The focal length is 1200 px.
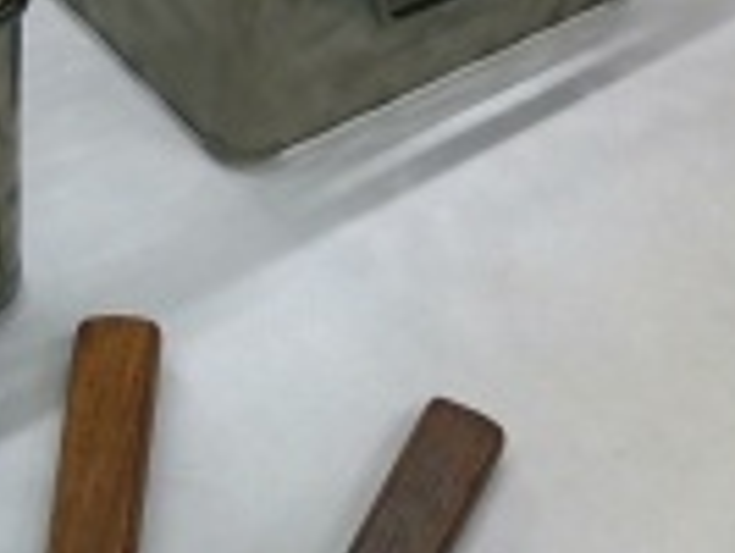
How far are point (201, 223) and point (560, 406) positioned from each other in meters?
0.085

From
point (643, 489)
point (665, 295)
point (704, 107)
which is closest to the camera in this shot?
point (643, 489)

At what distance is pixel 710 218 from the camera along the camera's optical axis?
0.956 ft

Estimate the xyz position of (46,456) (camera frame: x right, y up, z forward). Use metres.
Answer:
(-0.058, -0.032, 0.218)

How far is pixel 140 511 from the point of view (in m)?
0.209

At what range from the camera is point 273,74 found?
0.254m

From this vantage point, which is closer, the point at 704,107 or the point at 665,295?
the point at 665,295

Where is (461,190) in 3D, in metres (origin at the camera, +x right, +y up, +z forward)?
(0.022, 0.021, 0.283)

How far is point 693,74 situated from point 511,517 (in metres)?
0.155

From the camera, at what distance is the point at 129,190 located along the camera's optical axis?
0.865ft

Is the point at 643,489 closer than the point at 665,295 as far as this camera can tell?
Yes

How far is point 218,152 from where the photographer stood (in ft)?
0.896

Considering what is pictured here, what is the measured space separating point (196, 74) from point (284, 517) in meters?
0.101

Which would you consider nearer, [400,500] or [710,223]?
[400,500]

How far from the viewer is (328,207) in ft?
0.890

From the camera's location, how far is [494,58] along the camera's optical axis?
318mm

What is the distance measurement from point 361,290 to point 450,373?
0.086ft

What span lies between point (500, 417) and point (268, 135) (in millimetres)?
81

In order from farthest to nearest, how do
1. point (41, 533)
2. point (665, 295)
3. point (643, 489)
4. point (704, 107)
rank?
point (704, 107) → point (665, 295) → point (643, 489) → point (41, 533)

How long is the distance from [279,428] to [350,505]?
2.0 centimetres

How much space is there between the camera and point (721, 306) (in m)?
0.273

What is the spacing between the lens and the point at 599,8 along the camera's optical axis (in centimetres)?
34.1

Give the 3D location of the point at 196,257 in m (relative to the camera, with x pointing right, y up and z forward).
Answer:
(-0.037, 0.004, 0.255)
